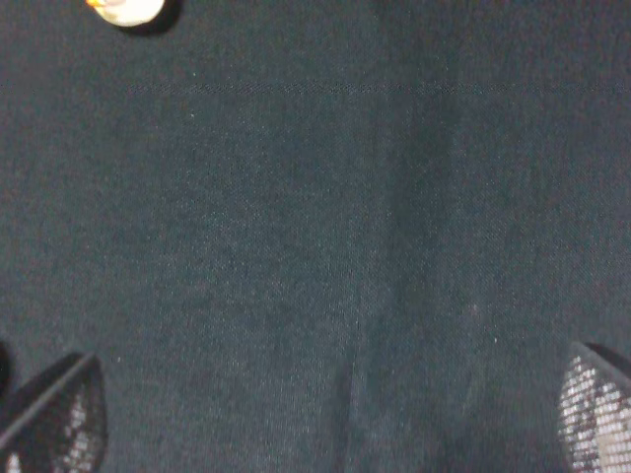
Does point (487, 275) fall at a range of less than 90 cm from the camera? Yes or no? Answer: yes
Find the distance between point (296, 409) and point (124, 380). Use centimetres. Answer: about 10.4 cm
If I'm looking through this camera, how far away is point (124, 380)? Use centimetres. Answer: about 35.8 cm
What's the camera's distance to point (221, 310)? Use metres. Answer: about 0.370 m
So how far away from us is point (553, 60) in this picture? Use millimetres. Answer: about 419 mm
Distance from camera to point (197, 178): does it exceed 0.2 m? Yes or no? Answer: yes
